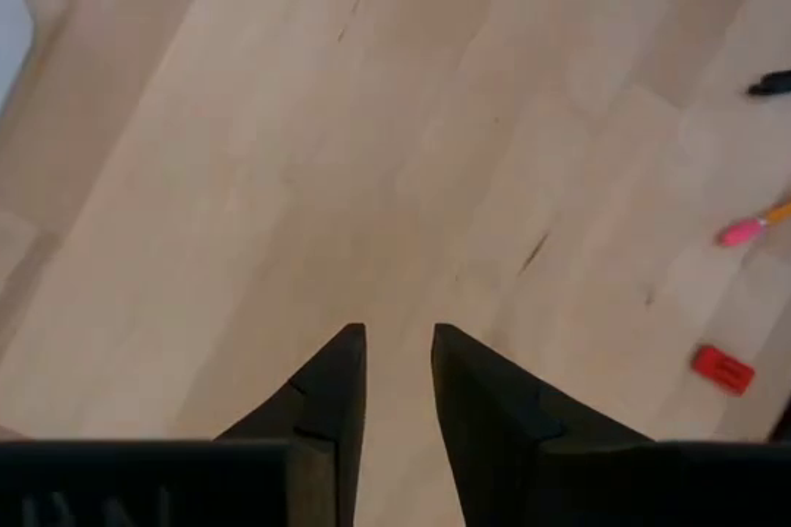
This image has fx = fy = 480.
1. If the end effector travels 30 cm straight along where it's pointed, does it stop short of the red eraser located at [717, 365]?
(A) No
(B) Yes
A
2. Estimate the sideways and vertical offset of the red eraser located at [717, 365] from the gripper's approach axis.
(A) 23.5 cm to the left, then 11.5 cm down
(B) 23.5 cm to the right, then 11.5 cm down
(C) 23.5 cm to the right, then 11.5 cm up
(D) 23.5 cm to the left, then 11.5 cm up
B
